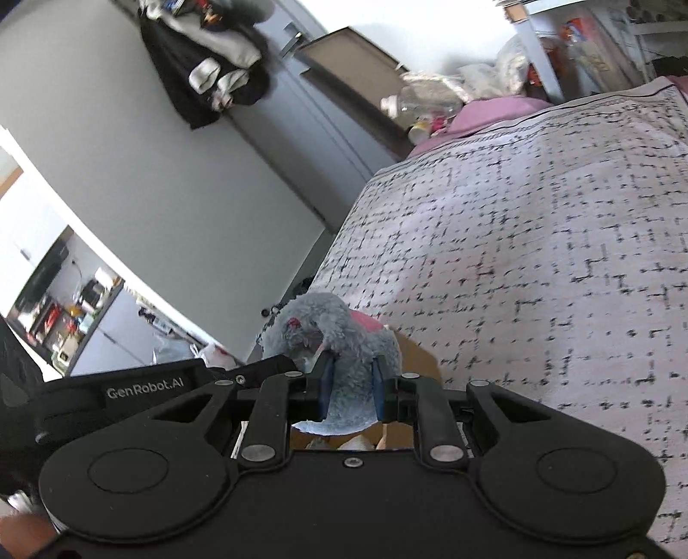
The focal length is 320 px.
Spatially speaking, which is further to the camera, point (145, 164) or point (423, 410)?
point (145, 164)

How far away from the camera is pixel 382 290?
486 mm

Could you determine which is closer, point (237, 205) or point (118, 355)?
point (237, 205)

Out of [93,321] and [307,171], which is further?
[93,321]

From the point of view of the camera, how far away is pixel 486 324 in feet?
1.038

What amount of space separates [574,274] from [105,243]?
147.7cm

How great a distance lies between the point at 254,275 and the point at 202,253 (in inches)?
11.59

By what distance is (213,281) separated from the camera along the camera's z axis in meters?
1.396

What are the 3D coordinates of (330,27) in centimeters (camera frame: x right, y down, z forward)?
(-8.7, -96.5, 92.3)

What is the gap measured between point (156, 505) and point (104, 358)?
2.619 metres

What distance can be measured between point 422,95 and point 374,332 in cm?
87.5

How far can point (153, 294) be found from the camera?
4.041 ft

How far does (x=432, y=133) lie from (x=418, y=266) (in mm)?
551

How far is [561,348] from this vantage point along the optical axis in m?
0.239

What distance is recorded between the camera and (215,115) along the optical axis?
1323 mm

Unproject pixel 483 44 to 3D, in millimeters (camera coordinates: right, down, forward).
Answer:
(428, -791, 774)

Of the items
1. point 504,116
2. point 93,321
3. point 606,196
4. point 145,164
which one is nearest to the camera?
point 606,196

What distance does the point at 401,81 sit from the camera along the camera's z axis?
0.959m

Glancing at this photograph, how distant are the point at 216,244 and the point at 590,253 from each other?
146.3 centimetres

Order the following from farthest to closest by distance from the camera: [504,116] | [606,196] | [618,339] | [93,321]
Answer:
[93,321], [504,116], [606,196], [618,339]

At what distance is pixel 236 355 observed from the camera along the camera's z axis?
1.442 m

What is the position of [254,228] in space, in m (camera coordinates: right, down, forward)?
(-0.502, -0.282, 1.576)

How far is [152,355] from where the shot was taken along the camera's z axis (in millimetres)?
2123
